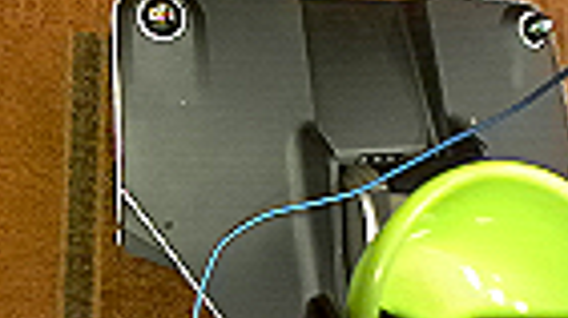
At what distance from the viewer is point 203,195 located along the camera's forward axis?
390mm

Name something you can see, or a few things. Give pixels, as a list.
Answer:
- green bowl (485, 255)

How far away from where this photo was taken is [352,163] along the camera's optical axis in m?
0.446

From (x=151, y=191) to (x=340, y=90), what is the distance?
26.6 centimetres

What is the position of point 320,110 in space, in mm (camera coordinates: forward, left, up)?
(461, -45, 61)

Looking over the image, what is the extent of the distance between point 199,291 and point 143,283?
35.6 centimetres

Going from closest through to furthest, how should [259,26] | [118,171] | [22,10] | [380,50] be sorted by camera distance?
[118,171] < [259,26] < [380,50] < [22,10]

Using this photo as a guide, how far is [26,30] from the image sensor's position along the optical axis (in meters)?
0.618

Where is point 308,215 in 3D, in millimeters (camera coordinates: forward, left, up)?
(405, -26, -62)

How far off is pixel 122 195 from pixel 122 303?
379mm

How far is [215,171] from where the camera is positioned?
398mm

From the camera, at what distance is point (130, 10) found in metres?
0.410

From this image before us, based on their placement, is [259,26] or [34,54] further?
[34,54]

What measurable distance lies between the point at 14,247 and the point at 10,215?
5.5cm

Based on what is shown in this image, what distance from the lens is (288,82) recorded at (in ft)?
1.437

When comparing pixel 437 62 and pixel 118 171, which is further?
pixel 437 62

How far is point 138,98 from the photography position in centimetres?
39.6

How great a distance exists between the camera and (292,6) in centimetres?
46.2
